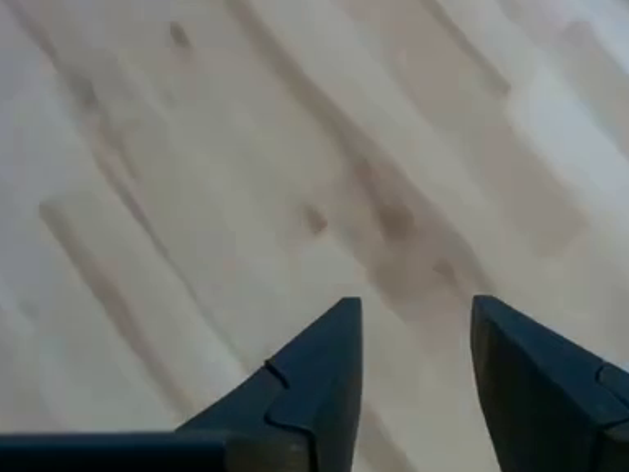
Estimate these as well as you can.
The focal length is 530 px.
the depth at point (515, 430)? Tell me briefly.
Somewhere near 8.0 centimetres.
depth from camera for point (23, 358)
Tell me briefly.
Depth: 31.6 centimetres.
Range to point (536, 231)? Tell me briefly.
I'd say 31.1 centimetres.
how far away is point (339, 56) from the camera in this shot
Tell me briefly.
I'd say 33.5 centimetres.
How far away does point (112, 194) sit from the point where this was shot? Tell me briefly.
32.8 centimetres, roughly.
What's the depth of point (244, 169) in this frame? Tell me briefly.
Around 32.7 centimetres.
